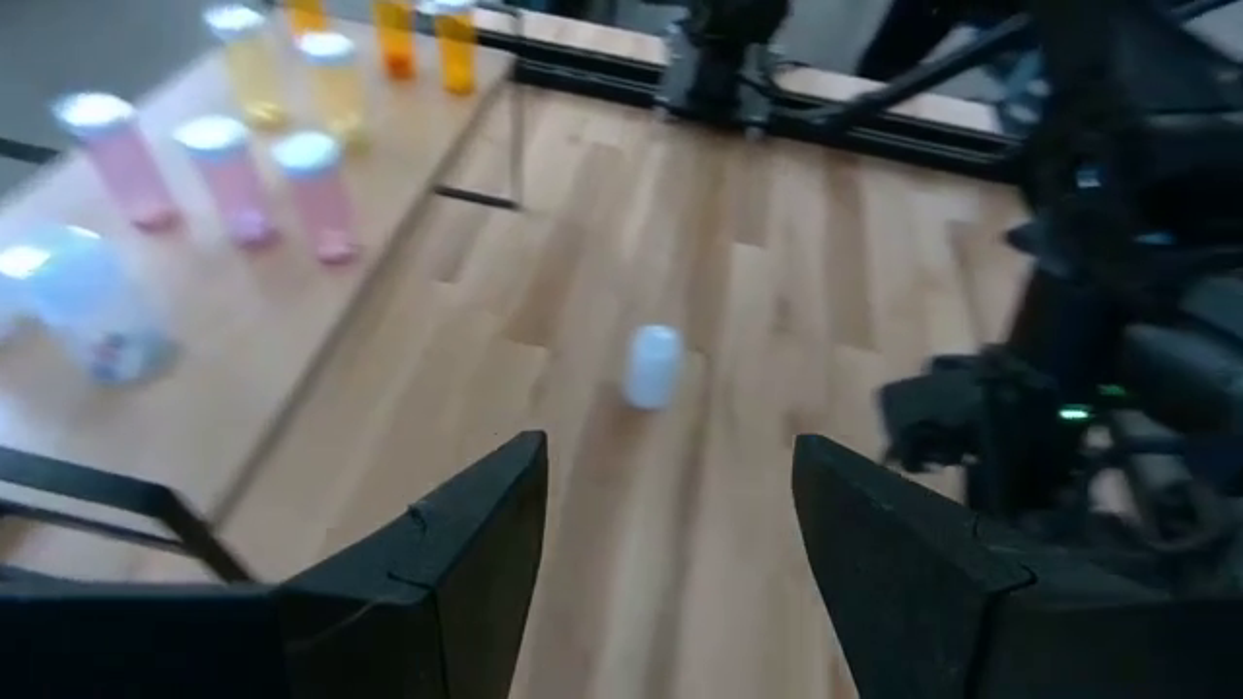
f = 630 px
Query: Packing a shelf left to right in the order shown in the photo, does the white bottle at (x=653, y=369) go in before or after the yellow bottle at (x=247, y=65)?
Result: after
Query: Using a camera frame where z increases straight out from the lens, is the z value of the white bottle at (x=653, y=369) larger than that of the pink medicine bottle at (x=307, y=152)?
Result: yes
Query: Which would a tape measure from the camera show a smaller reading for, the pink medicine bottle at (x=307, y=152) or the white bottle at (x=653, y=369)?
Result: the pink medicine bottle
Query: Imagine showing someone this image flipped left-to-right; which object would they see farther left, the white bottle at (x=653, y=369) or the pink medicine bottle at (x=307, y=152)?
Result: the white bottle
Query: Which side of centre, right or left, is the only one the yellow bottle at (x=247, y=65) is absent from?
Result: right
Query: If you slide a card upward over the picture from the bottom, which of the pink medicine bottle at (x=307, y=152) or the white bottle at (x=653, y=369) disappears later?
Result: the pink medicine bottle
